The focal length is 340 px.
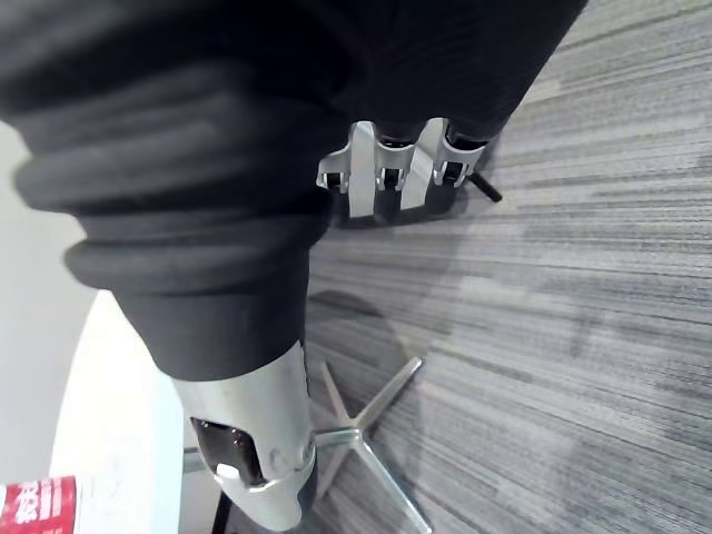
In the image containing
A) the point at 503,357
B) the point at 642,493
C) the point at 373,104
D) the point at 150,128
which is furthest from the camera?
the point at 503,357

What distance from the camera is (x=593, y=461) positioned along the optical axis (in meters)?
0.515

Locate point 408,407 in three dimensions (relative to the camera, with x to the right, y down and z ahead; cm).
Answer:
(14.1, 29.1, 75.7)

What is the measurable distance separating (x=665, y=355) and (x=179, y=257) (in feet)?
2.179

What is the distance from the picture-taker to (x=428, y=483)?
0.687 meters

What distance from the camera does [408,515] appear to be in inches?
27.14

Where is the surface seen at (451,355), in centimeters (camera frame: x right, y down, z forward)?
(22.4, 16.4, 71.8)

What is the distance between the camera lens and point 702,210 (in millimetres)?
478

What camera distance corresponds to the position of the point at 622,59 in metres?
0.575

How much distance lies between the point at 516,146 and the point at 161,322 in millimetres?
794

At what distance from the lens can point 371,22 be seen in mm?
51

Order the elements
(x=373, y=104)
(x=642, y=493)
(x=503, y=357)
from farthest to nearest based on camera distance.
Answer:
(x=503, y=357)
(x=642, y=493)
(x=373, y=104)

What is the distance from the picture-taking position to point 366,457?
0.743 meters

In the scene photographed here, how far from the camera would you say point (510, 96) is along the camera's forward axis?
0.082 metres

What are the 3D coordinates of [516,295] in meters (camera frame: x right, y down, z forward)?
(0.329, 0.031, 0.646)

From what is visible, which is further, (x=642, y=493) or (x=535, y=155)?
(x=535, y=155)

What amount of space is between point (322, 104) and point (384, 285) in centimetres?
84.4

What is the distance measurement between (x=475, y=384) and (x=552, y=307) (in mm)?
206

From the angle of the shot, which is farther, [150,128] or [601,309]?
[601,309]

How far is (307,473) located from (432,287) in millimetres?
740

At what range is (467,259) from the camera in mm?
732

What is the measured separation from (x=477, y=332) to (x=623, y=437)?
273 mm

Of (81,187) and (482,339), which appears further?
(482,339)
